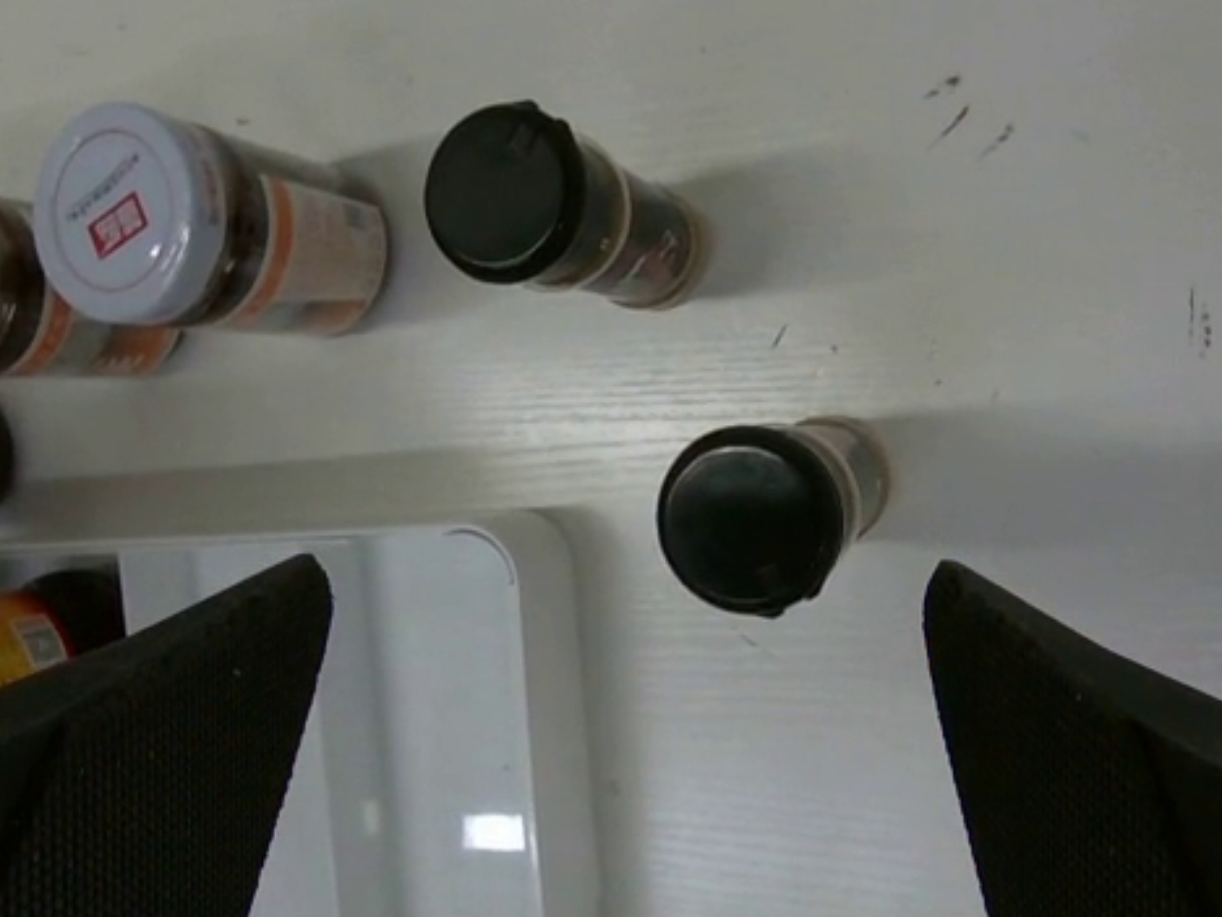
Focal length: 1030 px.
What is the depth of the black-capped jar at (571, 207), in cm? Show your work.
Real span ≈ 3.6 cm
Opposite edges: (524, 281), (606, 156)
Span in the image = √((606 - 524)² + (281 - 156)²) = 149 px
Depth = focal length × real span / span in the image = 1030 × 3.6 / 149 = 24.9 cm
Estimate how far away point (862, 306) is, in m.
0.309
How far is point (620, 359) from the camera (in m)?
0.336
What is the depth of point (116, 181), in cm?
28.1
